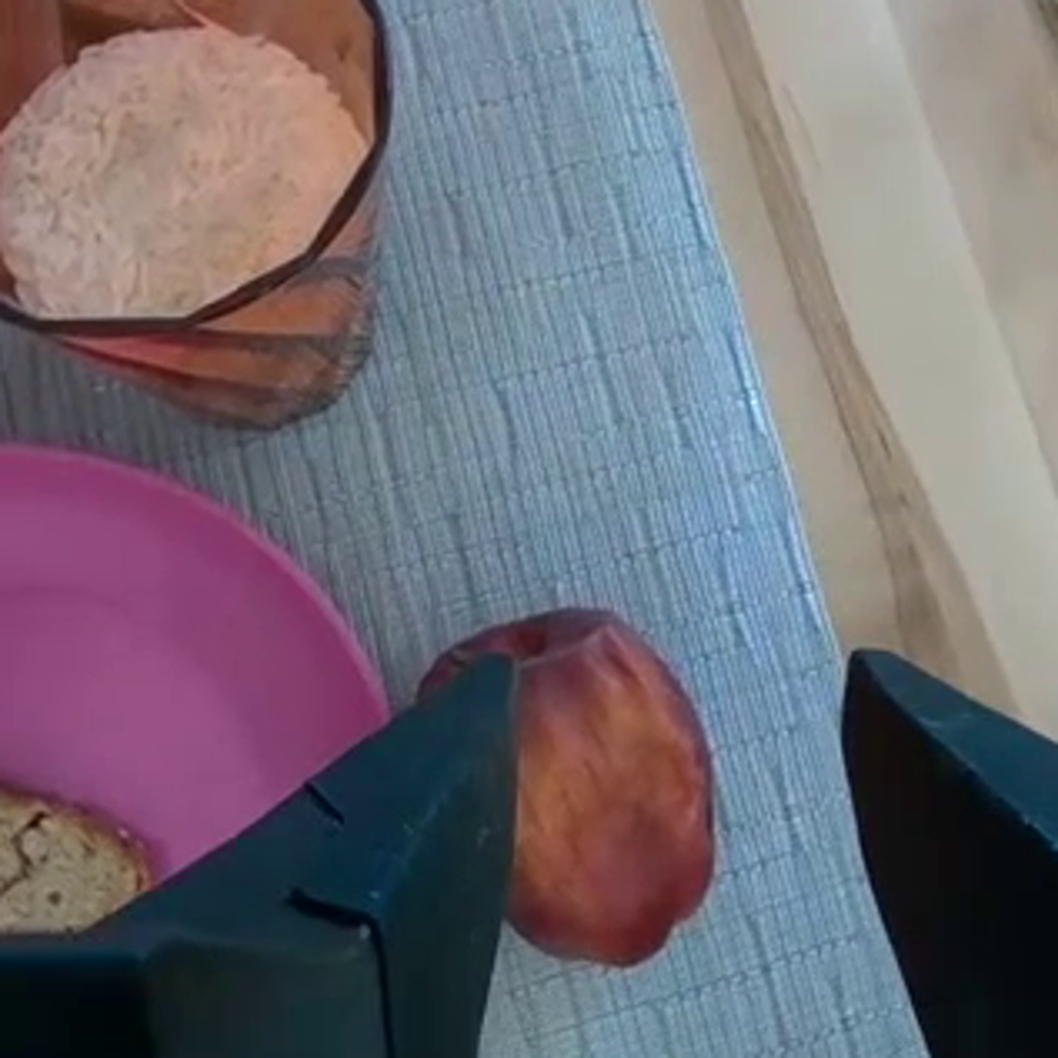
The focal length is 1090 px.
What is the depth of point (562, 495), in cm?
29.4
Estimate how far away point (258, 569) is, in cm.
26.3
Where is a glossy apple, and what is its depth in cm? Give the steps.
Pixel: (605, 779)
Opposite edges: (521, 618), (659, 951)
Span in pixels = √((659 - 521)² + (951 - 618)²) = 360 px
Real span ≈ 7.9 cm
Distance = focal length · real span / span in pixels = 1090 · 7.9 / 360 = 23.9 cm
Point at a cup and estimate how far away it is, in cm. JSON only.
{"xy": [181, 178], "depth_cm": 21.5}
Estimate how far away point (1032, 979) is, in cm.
7.2
